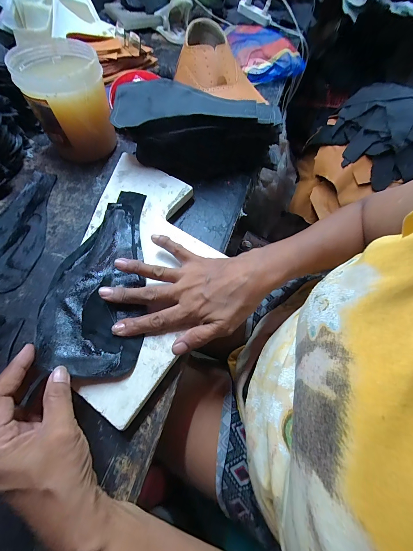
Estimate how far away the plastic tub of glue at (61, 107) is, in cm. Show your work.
Endpoints: (45, 42), (92, 161)
Actual span ≈ 20.8 cm
Span in the image = √((92 − 45)² + (161 − 42)²) = 128 px
Focal length ≈ 240 px
Depth = focal length × actual span ÷ span in the image = 240 × 20.8 ÷ 128 = 39.0 cm
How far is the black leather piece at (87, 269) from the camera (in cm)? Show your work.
Endpoints: (122, 192), (115, 379)
Actual span ≈ 22.7 cm
Span in the image = √((122 − 115)² + (379 − 192)²) = 187 px
Depth = focal length × actual span ÷ span in the image = 240 × 22.7 ÷ 187 = 29.1 cm
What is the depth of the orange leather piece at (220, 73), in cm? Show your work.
Endpoints: (174, 78), (267, 102)
Actual span ≈ 20.0 cm
Span in the image = √((267 − 174)² + (102 − 78)²) = 96 px
Depth = focal length × actual span ÷ span in the image = 240 × 20.0 ÷ 96 = 50.0 cm
